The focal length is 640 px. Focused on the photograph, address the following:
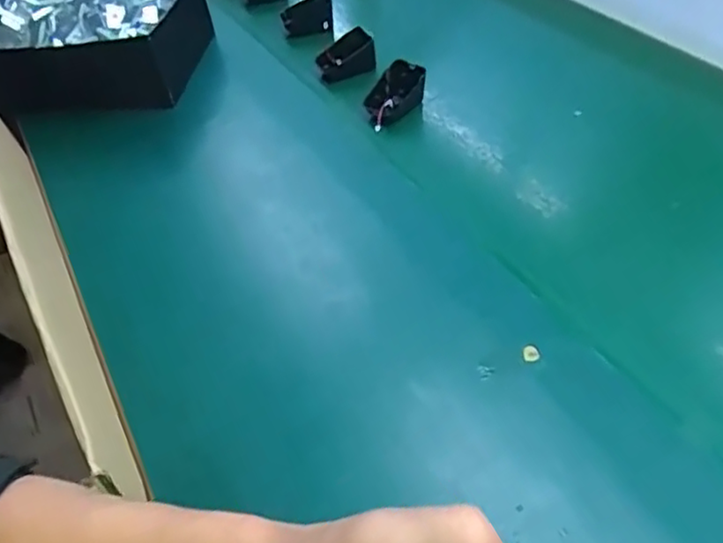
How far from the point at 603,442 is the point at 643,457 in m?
0.023

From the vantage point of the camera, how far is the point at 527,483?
0.375m

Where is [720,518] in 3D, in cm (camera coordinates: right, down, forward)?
(20.2, 13.9, 35.8)

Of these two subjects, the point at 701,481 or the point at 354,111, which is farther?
the point at 354,111

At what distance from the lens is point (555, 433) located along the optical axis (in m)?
0.397

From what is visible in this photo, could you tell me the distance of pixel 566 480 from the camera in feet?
1.230

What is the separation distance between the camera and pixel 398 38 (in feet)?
4.372

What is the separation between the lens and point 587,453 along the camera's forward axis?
0.386 metres

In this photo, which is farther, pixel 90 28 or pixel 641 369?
pixel 90 28

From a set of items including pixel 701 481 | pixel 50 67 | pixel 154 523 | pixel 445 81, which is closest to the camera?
pixel 154 523

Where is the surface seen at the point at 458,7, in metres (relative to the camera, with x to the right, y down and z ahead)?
(0.192, -0.520, 1.253)

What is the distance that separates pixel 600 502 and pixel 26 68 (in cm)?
68.2

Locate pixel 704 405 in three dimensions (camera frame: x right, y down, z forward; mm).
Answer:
(222, 87, 411)

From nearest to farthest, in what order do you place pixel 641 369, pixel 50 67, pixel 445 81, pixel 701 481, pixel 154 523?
1. pixel 154 523
2. pixel 701 481
3. pixel 641 369
4. pixel 50 67
5. pixel 445 81

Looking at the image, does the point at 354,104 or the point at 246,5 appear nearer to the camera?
the point at 354,104

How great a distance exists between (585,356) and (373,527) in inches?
11.32

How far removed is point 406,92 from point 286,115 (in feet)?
0.441

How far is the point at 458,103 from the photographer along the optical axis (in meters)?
1.263

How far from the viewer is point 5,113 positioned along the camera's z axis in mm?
717

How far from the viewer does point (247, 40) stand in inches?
31.39

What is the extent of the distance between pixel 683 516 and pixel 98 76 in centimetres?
66.6

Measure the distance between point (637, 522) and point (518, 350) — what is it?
13.3 cm

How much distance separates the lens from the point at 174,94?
2.358 ft
